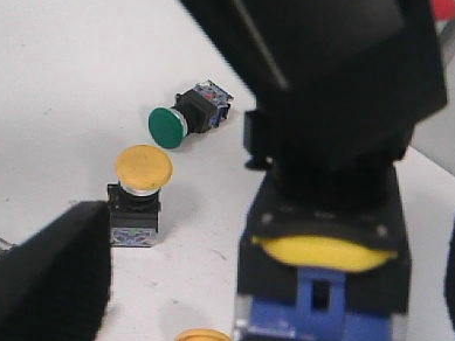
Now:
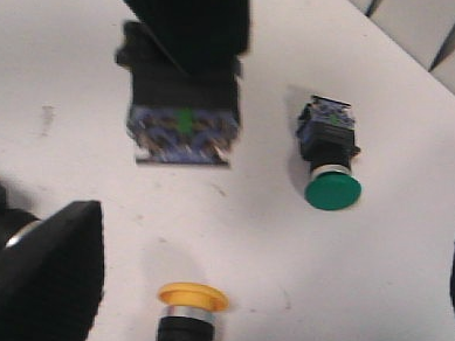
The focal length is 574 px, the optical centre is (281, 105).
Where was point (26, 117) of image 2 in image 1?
[55, 210]
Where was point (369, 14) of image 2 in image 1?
hidden
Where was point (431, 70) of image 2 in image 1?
hidden
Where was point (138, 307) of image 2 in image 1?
out of view
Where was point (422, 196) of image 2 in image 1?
hidden
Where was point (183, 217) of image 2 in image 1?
[191, 281]
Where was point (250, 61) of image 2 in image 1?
[239, 144]
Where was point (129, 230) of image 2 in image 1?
[146, 295]
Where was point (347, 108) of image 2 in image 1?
hidden
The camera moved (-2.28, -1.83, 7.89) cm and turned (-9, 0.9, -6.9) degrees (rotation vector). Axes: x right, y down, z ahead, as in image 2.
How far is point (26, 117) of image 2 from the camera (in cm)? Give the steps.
Match in image 1: (55, 210)
Lens distortion: small
Corrected for the turn = (55, 210) rotated by (9, -0.9, 6.9) degrees = (42, 91)
Parallax in y = 91 - 117 = -26 px
Pixels from centre = 91 - 105 = -14 px
Depth = (focal length × move down - pixels from centre × move ahead) / parallax = (574 × (-1.83) - (-14) × 7.89) / (-26) = (-1050.42 - (-110.46)) / (-26) = -939.96 / (-26) = 36.2 cm
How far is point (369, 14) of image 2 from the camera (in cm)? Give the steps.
Match in image 1: hidden, so can't triangulate
Estimated depth ≈ 56.3 cm
